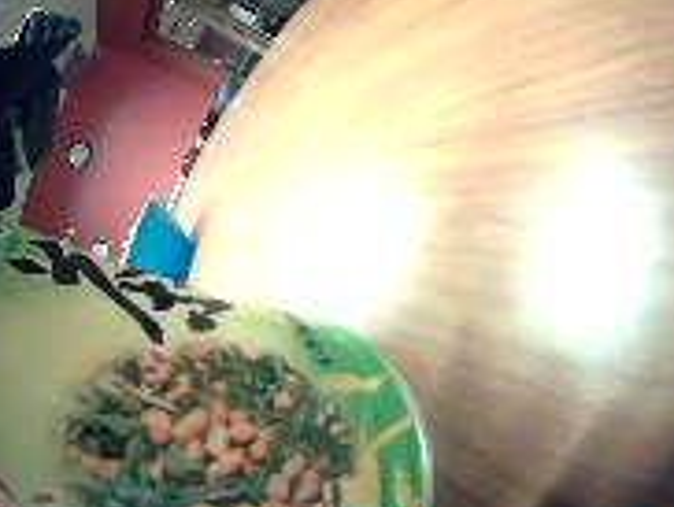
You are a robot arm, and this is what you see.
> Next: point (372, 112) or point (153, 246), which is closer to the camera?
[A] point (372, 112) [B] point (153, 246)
A
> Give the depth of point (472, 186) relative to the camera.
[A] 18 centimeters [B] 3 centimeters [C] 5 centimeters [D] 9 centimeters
C
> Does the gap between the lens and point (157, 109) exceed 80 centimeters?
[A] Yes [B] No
A
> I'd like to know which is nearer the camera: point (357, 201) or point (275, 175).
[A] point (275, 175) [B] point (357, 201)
B
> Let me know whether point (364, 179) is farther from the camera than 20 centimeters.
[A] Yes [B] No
B
